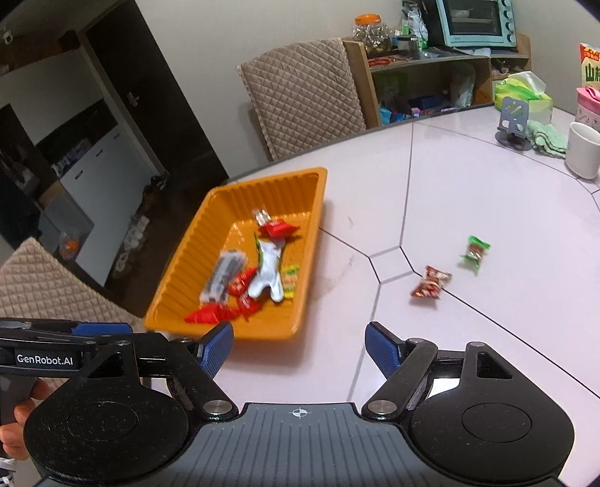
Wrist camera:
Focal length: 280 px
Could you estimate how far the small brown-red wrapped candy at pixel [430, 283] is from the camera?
287 millimetres.
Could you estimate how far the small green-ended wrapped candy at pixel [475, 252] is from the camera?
290 millimetres.
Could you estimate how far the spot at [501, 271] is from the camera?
278 millimetres.
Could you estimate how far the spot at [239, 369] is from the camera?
313 millimetres.
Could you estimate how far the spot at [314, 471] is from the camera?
39 millimetres.
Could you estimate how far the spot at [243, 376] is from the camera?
305 millimetres.
